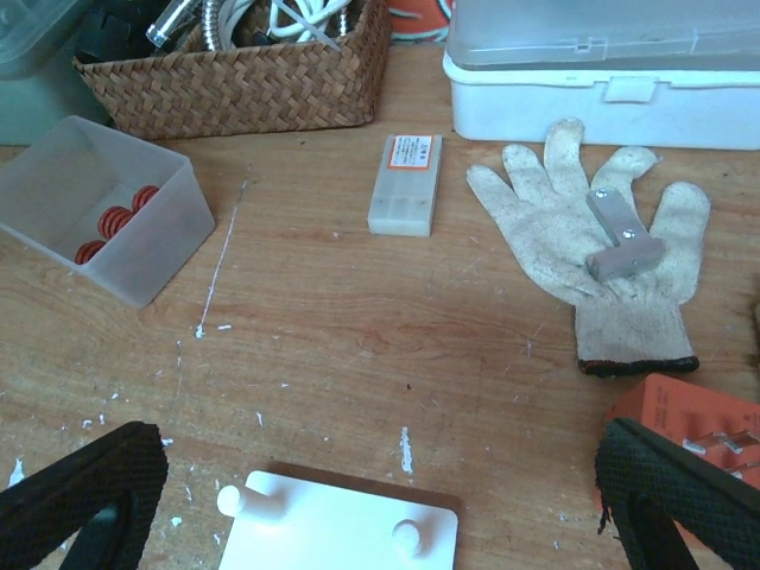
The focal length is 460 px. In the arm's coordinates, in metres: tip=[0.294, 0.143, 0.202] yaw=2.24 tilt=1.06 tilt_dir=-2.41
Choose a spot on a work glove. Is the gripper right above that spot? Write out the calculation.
Work glove: pixel (582, 255)
Spot straight below the gripper: (412, 516)
Offset right in the picture ≈ 0.121 m
Offset up in the picture ≈ 0.173 m
Picture right, in the arm's axes = (cos(yaw), sin(yaw)) = (cos(2.24), sin(2.24)) = (-0.620, 0.784)
Picture up, in the arm's axes = (-sin(yaw), cos(yaw)) = (-0.784, -0.620)
Move = offset right · picture right + offset up · picture up = 0.121 · (-0.620, 0.784) + 0.173 · (-0.784, -0.620) = (-0.211, -0.012) m
Target = tip + move = (0.294, 0.143) + (-0.211, -0.012) = (0.083, 0.131) m
Distance to move = √((-0.211)² + (-0.012)²) = 0.211 m
Lined up (within 0.02 m)? 0.211 ≥ 0.02, so no
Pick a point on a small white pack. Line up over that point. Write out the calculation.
Small white pack: pixel (404, 184)
Spot straight below the gripper: (412, 516)
Offset right in the picture ≈ -0.002 m
Offset up in the picture ≈ 0.243 m
Picture right, in the arm's axes = (cos(yaw), sin(yaw)) = (cos(2.24), sin(2.24)) = (-0.620, 0.784)
Picture up, in the arm's axes = (-sin(yaw), cos(yaw)) = (-0.784, -0.620)
Move = offset right · picture right + offset up · picture up = -0.002 · (-0.620, 0.784) + 0.243 · (-0.784, -0.620) = (-0.189, -0.152) m
Target = tip + move = (0.294, 0.143) + (-0.189, -0.152) = (0.105, -0.009) m
Distance to move = √((-0.189)² + (-0.152)²) = 0.243 m
Lined up before the move (within 0.02 m)? 0.243 ≥ 0.02, so no
